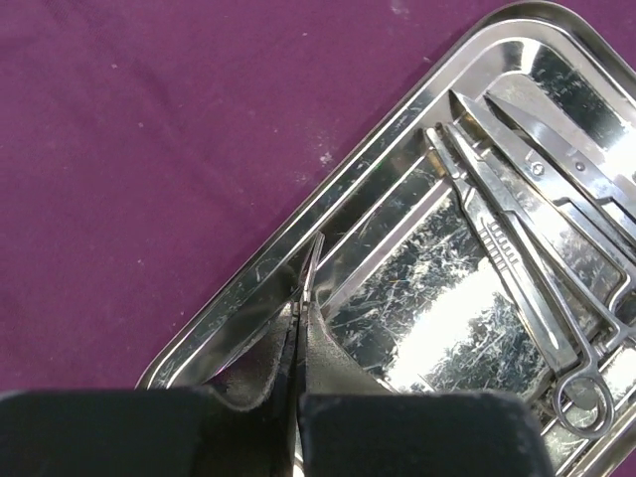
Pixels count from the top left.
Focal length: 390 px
From this vantage point, how far off is the surface at 294,197?
=> ~15.7 centimeters.
What's the camera's distance to the surface at 400,132?
=> ~15.7 centimeters.
Can you tell how far the surface at 21,314 is from the camera?
=> ~15.2 centimeters.
Find out if the surface at 402,350 is farther than 10 centimeters from the camera
(Y/N)
=> Y.
Give me the depth of the surface at 54,275.
=> ~15.2 centimeters.
Less than 8 centimeters from the camera: is that where the surface at 228,176 is? (Y/N)
=> N.
the depth at the surface at 282,262?
=> ~15.5 centimeters.
